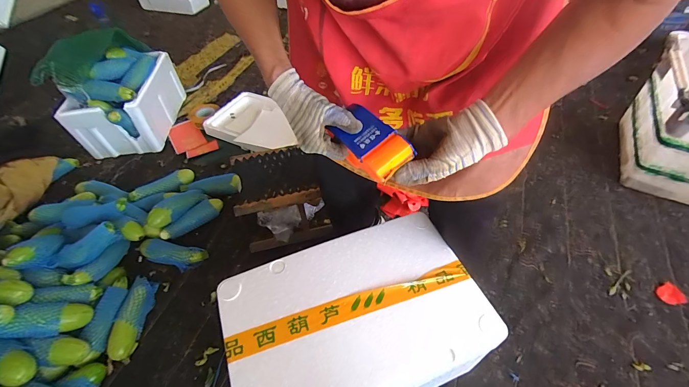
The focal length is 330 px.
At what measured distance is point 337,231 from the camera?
1045 mm

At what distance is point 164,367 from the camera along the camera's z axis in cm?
83.9

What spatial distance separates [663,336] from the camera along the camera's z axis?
0.84m

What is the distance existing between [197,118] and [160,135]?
0.17 m

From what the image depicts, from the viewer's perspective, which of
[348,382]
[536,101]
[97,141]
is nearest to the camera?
[536,101]

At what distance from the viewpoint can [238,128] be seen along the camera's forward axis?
56.04 inches

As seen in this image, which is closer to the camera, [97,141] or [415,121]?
[415,121]

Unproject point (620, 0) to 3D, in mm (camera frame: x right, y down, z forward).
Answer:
(266, -186, 314)

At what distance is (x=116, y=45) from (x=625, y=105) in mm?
2067

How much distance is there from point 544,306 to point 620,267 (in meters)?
0.29

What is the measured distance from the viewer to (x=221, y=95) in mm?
1553

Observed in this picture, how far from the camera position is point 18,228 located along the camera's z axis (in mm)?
1056

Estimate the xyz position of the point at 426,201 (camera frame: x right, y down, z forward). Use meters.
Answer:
(0.284, 0.027, 1.127)

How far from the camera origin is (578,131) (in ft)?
4.50

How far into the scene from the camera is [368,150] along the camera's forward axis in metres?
0.42

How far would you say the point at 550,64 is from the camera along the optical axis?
0.36 metres

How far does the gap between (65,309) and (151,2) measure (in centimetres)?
219.6

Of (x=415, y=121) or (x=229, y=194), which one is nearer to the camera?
(x=415, y=121)

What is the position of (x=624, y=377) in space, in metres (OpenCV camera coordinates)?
(0.678, 0.445, 0.788)

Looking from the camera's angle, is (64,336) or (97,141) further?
(97,141)

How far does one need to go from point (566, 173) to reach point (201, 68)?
180.5cm

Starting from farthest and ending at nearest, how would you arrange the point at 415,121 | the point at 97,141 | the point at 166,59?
the point at 166,59, the point at 97,141, the point at 415,121

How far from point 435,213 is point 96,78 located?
4.105 feet
